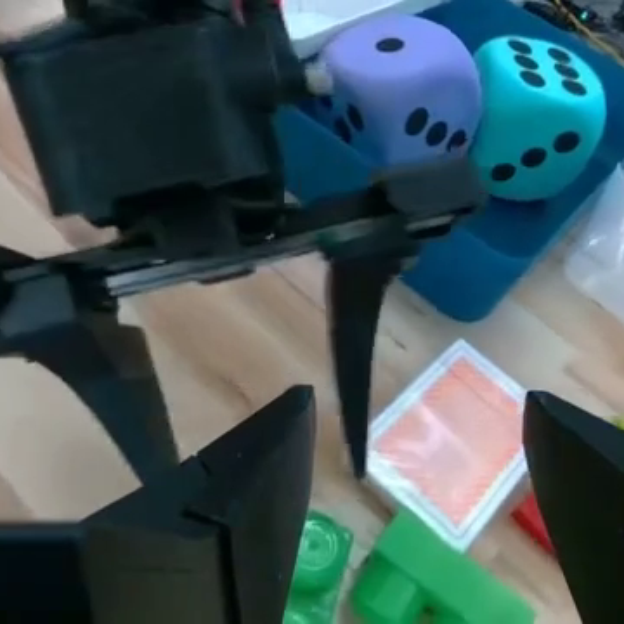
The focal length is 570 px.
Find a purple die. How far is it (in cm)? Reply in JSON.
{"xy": [404, 106], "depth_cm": 31.1}
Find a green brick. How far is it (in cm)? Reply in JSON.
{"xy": [420, 579], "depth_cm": 21.2}
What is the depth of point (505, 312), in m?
0.344
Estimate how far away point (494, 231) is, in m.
0.379
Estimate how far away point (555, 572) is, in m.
0.255
